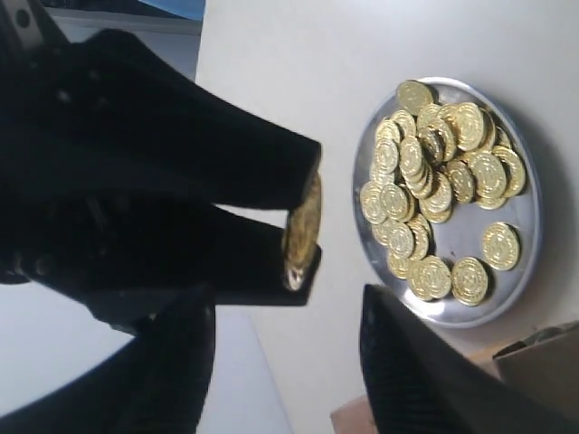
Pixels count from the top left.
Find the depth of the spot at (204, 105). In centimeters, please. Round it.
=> Approximately 13 cm
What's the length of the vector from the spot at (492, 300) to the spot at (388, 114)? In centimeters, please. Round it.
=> Approximately 18 cm
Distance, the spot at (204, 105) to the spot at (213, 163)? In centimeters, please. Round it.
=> Approximately 2 cm
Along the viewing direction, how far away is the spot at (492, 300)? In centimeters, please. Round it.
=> Approximately 33 cm
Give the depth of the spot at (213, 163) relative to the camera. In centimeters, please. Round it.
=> Approximately 13 cm
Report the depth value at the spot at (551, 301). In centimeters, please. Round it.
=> Approximately 30 cm
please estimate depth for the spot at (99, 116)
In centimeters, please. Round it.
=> Approximately 12 cm
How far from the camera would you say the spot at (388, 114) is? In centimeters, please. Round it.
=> Approximately 41 cm
